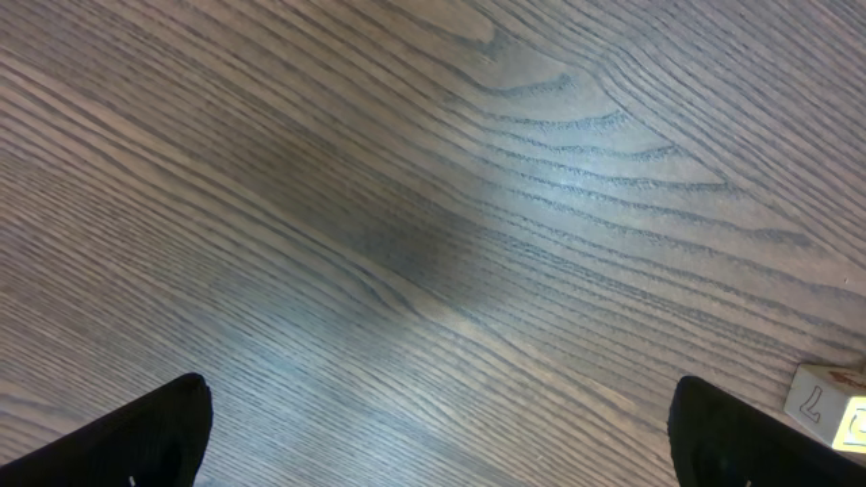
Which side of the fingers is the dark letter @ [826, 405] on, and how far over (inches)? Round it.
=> My estimate is 8 in right.
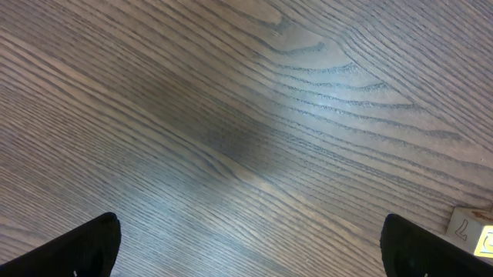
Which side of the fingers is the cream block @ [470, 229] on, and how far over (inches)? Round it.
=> My estimate is 8 in right.
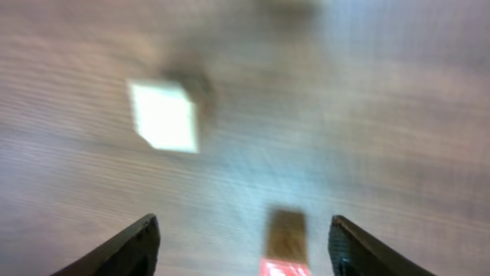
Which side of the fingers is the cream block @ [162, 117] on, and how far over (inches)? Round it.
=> My estimate is 2 in left.
